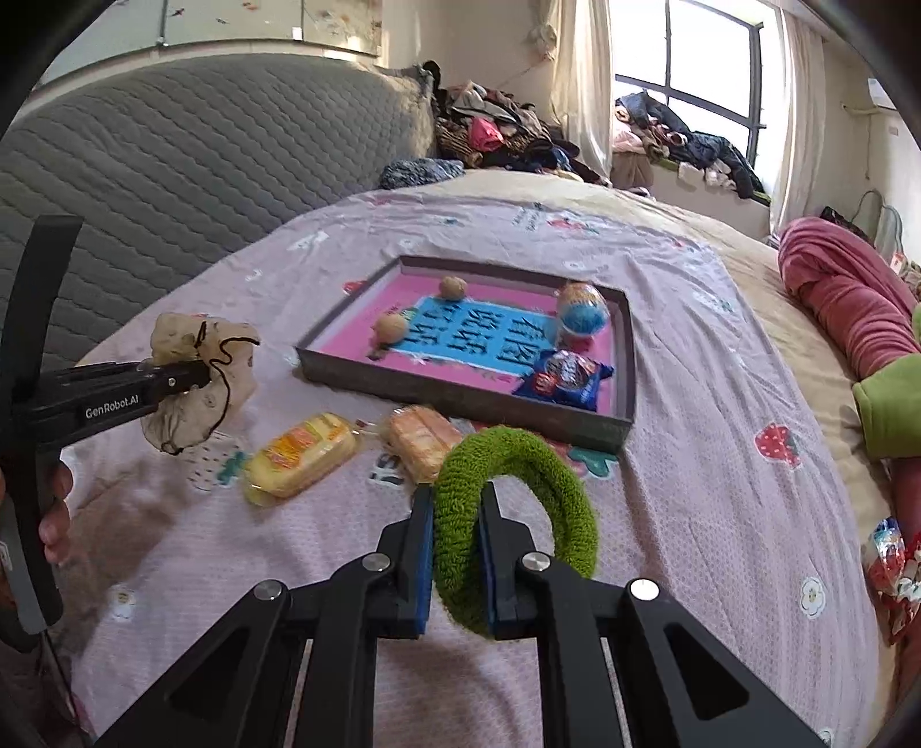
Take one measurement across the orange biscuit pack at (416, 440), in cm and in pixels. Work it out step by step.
Actual size: about 4.4 cm
Endpoints: (402, 463), (436, 412)
Size in the image = sqrt((436 - 402)^2 + (463 - 412)^2) = 61 px
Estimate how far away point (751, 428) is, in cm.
25.4
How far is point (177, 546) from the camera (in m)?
0.17
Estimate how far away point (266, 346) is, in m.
0.35
